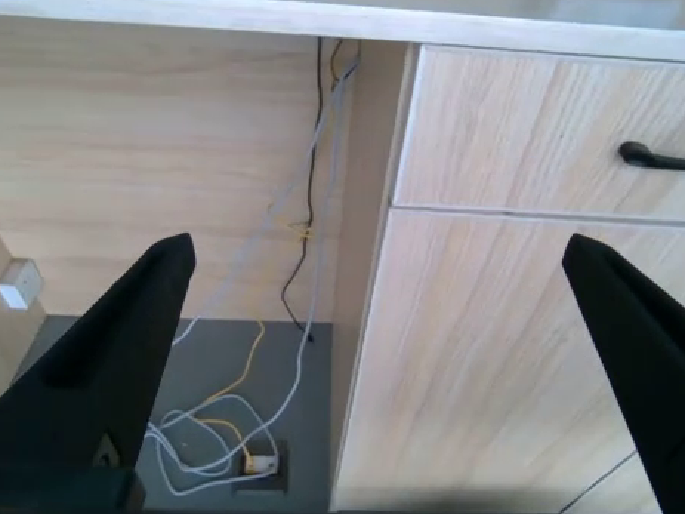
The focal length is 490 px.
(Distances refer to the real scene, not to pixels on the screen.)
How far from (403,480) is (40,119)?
876 mm

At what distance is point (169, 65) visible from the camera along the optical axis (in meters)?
0.792

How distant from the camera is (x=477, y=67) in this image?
302 millimetres

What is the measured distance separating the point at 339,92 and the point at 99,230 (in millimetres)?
604

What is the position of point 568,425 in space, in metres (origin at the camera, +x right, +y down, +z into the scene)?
(0.316, 0.237, 0.667)

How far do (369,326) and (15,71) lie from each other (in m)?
0.729

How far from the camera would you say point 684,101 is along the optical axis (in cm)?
31.9

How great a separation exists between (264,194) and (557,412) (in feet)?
2.085

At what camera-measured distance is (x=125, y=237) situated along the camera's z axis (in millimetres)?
1050

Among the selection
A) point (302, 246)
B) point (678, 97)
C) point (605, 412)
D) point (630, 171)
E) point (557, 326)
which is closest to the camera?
point (678, 97)

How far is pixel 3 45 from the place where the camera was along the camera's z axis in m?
0.770

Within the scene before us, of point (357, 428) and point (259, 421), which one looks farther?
point (259, 421)

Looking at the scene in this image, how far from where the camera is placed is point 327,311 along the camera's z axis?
120.5cm

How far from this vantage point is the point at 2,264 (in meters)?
1.027

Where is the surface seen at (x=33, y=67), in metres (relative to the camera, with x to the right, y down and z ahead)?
(-0.496, -0.304, 0.793)

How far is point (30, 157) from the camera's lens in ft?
2.988

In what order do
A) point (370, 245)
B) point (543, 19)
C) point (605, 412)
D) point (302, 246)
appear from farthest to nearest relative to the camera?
point (302, 246), point (605, 412), point (370, 245), point (543, 19)

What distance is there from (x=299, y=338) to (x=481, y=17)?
39.46 inches

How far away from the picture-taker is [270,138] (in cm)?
87.5

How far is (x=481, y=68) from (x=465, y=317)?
0.917ft

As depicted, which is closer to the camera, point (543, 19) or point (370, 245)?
point (543, 19)

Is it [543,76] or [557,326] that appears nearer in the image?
[543,76]

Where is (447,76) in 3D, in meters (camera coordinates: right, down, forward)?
(0.066, -0.112, 0.307)
